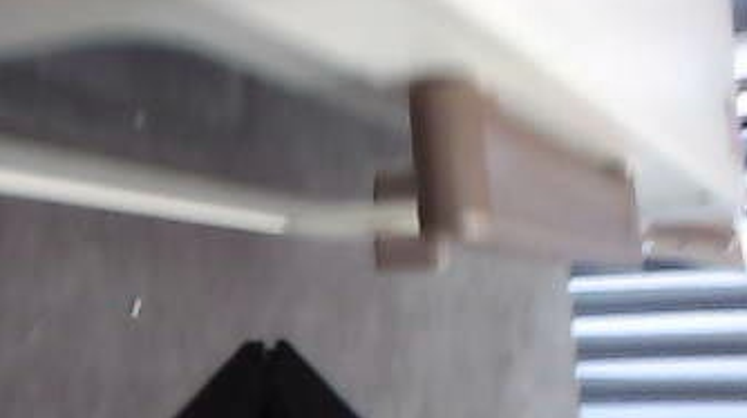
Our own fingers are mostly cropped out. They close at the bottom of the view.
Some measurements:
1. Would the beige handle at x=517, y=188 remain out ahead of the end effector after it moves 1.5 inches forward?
Yes.
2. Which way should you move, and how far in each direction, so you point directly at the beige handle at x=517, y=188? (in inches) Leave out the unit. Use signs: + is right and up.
(1.8, 0.1)
